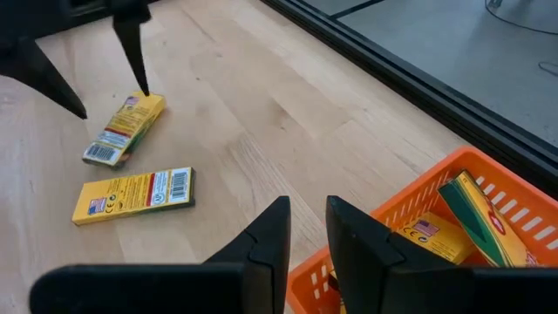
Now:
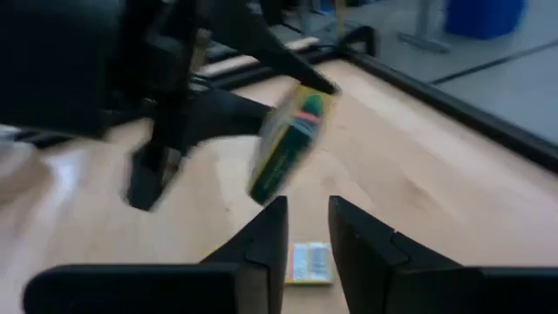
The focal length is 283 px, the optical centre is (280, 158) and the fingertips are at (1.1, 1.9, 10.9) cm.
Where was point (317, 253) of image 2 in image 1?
[178, 178]
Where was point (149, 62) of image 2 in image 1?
out of view
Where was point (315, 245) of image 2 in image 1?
[176, 171]
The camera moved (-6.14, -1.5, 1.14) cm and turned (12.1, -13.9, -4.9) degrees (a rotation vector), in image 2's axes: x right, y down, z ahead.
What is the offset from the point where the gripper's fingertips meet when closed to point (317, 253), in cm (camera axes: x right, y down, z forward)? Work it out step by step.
Same point in image 1: (178, 178)
Lens distortion: small
With the camera's turn undone = (178, 178) rotated by (-12.1, 13.9, 4.9) degrees = (245, 231)
Parallax in x = 245 - 317 = -72 px
Pixels from centre = 245 - 280 = -35 px
Depth = (focal length * move right - pixels from centre * move ahead) / parallax = (283 * (-6.14) - (-35) * 1.14) / (-72) = (-1737.62 - (-39.9)) / (-72) = -1697.72 / (-72) = 23.6 cm
Right of the camera = (x - centre x) * depth / focal length = (317 - 280) * 23.6 / 283 = 3.1 cm
Down from the camera = (y - centre y) * depth / focal length = (253 - 158) * 23.6 / 283 = 7.9 cm
From the fingertips = (right, down, depth) - fingertips = (3.1, 7.9, 23.6) - (1.1, 1.9, 10.9) = (2.0, 6.0, 12.7) cm
Would the fingertips close on that exact spot? no
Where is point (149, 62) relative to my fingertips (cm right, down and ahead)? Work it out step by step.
Same point in image 1: out of view, so can't triangulate
Depth ≈ 12.9 cm
Right of the camera = (x - centre x) * depth / focal length = (149 - 280) * 12.9 / 283 = -6.0 cm
Down from the camera = (y - centre y) * depth / focal length = (62 - 158) * 12.9 / 283 = -4.4 cm
From the fingertips = (right, down, depth) - fingertips = (-6.0, -4.4, 12.9) - (1.1, 1.9, 10.9) = (-7.1, -6.3, 2.0) cm
Would the fingertips close on that exact spot? no
